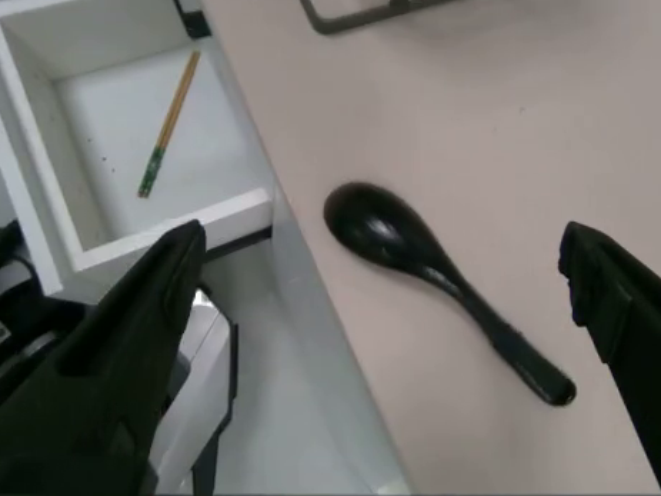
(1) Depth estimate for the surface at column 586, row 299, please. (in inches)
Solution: 4.1 in
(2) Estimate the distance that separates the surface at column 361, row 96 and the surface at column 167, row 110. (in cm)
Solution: 48.6 cm
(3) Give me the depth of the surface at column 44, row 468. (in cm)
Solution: 6.2 cm
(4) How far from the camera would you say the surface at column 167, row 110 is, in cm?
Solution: 66.8 cm
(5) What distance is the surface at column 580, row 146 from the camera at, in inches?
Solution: 11.1 in
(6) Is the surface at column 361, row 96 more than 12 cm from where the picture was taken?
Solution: Yep
